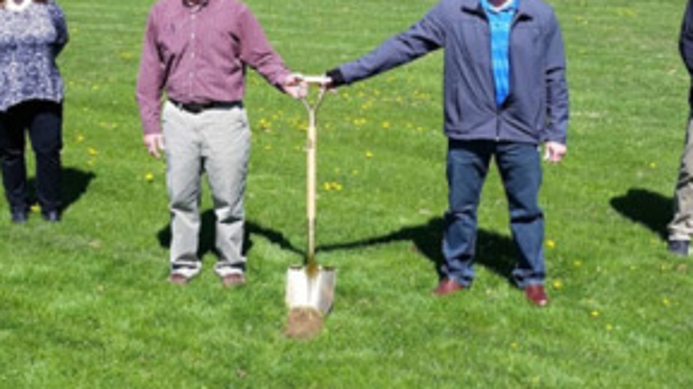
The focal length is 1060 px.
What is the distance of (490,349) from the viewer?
6138 mm

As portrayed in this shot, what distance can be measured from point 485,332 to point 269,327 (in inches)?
50.9

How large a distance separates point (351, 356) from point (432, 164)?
4.86 meters

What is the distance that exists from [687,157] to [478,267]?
1783 mm

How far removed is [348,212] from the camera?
8883 millimetres

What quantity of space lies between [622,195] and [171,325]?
4.86 meters

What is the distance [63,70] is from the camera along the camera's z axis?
15.0 meters

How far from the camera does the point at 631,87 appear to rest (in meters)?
14.3

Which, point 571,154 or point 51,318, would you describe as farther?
point 571,154

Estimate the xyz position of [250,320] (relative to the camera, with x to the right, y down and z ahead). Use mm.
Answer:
(-583, 765, 6534)

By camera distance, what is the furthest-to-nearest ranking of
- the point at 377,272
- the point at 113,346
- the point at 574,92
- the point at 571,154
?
1. the point at 574,92
2. the point at 571,154
3. the point at 377,272
4. the point at 113,346

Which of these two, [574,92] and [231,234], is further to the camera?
[574,92]

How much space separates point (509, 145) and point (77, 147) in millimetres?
5618

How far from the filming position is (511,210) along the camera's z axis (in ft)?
22.6

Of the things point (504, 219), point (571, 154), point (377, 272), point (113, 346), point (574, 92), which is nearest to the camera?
point (113, 346)

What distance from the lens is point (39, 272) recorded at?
7214mm

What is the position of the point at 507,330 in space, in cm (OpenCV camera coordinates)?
(97, 82, 647)

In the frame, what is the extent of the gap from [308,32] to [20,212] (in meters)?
10.3

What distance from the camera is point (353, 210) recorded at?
353 inches

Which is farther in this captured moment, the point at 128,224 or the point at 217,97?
the point at 128,224

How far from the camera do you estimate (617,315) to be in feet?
22.1

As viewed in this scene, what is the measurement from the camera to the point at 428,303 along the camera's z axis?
6833 millimetres

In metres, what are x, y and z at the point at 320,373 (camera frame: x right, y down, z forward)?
(-0.14, 0.96, 5.81)
